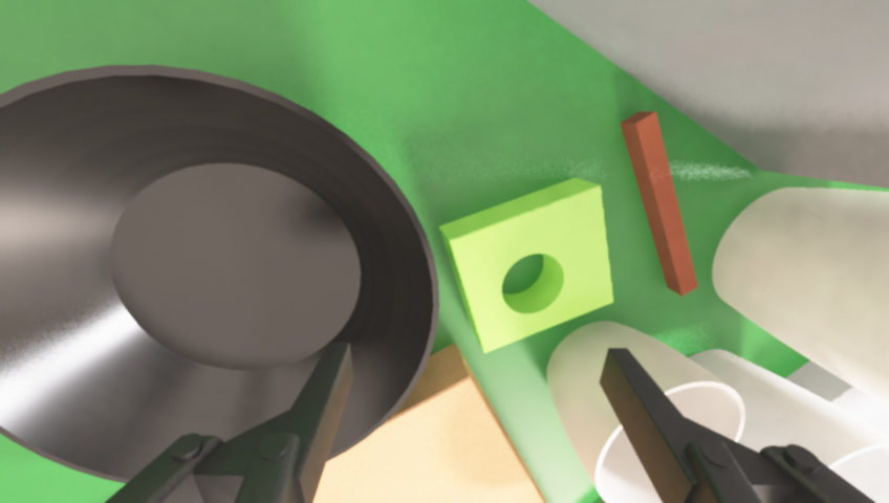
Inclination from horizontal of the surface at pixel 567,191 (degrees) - 89 degrees
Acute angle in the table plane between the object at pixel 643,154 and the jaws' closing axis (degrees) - 60 degrees
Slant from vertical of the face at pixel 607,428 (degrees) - 0 degrees
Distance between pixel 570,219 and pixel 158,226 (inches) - 6.1 in
